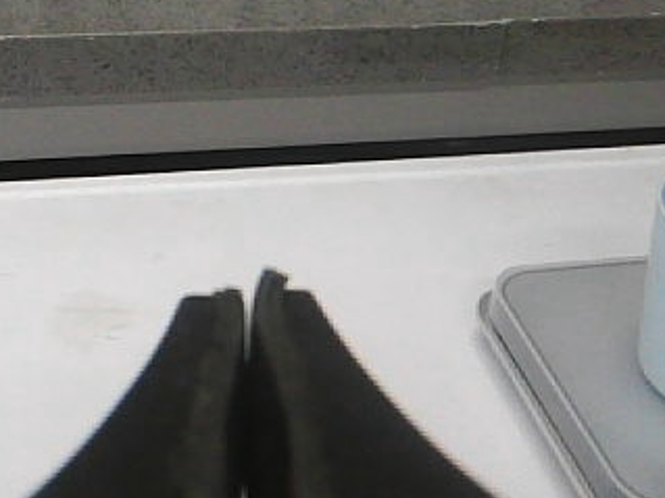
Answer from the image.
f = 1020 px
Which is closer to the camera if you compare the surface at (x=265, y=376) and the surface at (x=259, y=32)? The surface at (x=265, y=376).
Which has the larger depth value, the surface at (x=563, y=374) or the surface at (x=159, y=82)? The surface at (x=159, y=82).
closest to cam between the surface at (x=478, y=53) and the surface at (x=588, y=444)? The surface at (x=588, y=444).
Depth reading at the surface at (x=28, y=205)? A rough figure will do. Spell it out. Fifty-eight centimetres.
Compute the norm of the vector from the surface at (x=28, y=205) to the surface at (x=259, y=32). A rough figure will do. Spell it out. Seventeen centimetres.
